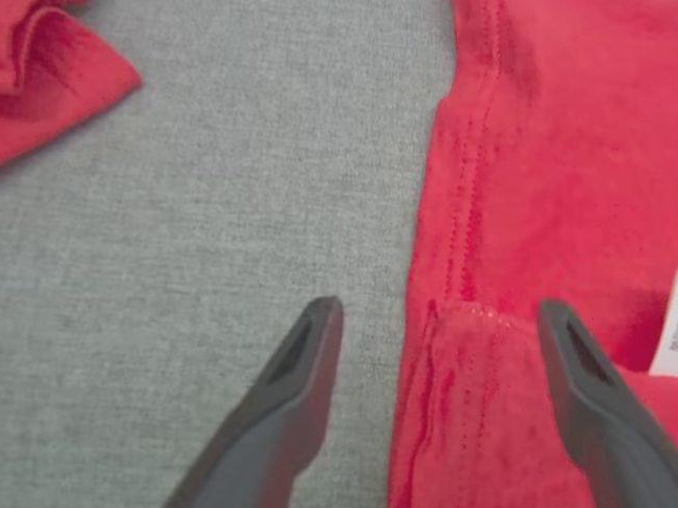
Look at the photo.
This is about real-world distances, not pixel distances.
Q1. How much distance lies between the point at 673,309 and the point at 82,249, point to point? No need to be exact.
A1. 16 centimetres

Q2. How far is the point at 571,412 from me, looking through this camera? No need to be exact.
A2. 7 centimetres

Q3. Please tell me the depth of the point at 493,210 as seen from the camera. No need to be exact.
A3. 15 centimetres

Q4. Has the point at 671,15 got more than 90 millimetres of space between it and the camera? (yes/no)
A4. yes

